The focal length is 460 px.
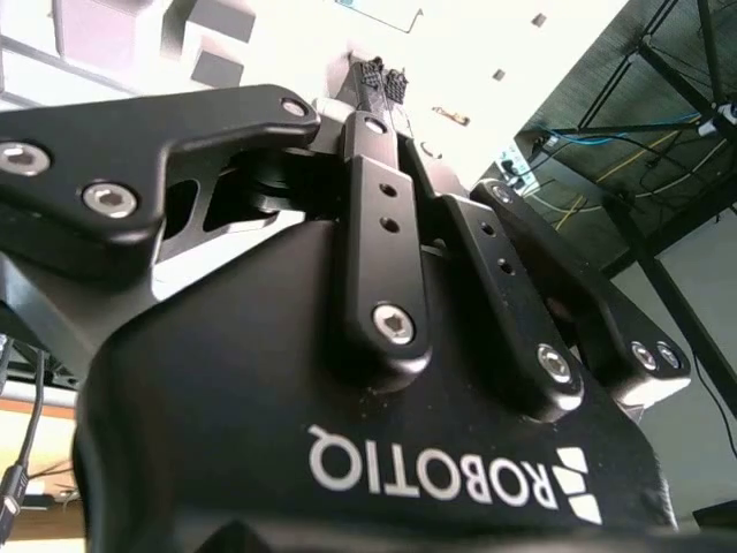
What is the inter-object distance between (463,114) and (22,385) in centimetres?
104.8

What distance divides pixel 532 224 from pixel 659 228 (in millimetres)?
1550

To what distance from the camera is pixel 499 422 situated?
2.96 inches

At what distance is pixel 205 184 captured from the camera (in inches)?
3.98

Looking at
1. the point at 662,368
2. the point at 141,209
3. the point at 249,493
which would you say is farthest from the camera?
the point at 662,368

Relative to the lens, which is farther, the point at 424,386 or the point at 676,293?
the point at 676,293

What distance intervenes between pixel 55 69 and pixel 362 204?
10.40 inches

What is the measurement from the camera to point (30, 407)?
36.21 inches

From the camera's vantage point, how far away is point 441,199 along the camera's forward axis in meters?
0.111

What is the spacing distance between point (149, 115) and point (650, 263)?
4.860 feet

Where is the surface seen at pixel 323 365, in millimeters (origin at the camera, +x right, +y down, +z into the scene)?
(-6, 14, 69)

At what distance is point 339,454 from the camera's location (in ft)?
0.199

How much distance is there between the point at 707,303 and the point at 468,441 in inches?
54.99

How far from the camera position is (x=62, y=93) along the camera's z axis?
0.269m

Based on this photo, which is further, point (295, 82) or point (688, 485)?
point (688, 485)

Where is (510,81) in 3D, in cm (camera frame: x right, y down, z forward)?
(10.0, -13.4, 31.4)

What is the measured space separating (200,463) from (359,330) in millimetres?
27

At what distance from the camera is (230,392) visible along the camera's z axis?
6.1 centimetres

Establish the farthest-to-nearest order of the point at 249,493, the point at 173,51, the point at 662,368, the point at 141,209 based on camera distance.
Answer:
the point at 173,51 → the point at 662,368 → the point at 141,209 → the point at 249,493

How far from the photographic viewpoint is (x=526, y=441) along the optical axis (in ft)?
0.245

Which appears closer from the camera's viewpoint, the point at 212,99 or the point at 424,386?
the point at 424,386

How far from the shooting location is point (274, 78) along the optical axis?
12.30 inches

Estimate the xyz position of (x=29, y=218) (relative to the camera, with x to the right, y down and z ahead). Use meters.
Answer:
(-0.049, -0.008, 0.065)
